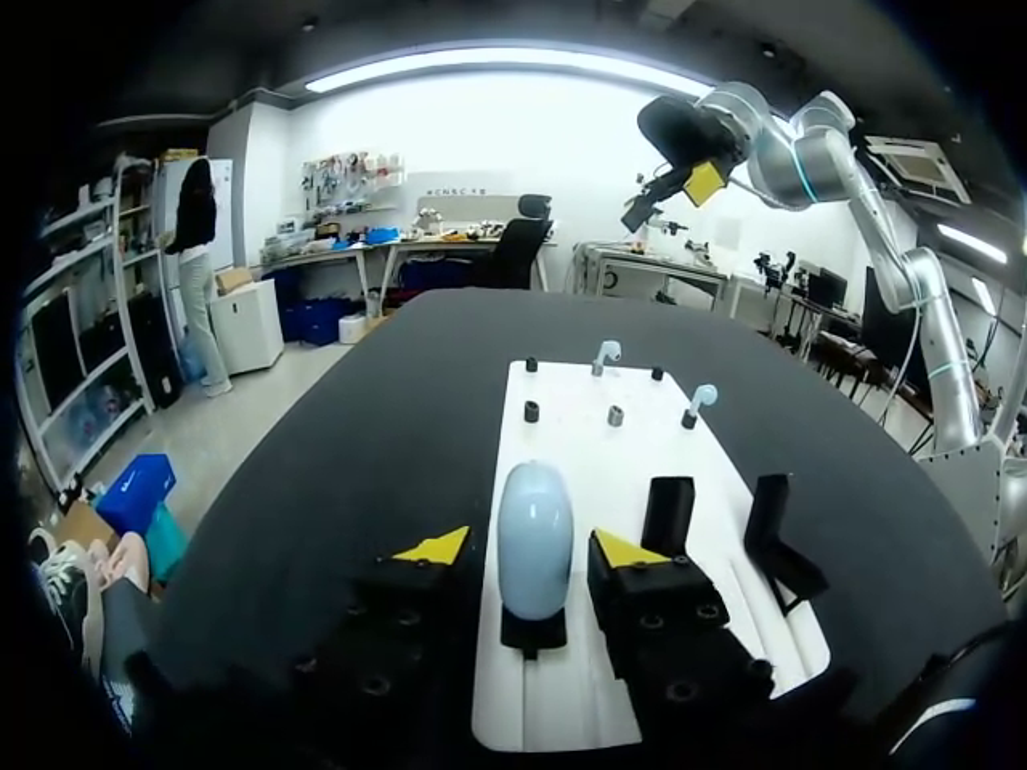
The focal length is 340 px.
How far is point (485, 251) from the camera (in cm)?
227.9
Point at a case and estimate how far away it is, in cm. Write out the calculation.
Location: (535, 543)
Edge pixels: (496, 541), (572, 541)
Apparent size = 572 - 496 = 76 px
Physical size ≈ 2.2 cm
Depth = focal length * physical size / apparent size = 340 * 2.2 / 76 = 9.8 cm
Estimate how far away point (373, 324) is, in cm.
228.9
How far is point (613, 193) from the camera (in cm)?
251.8
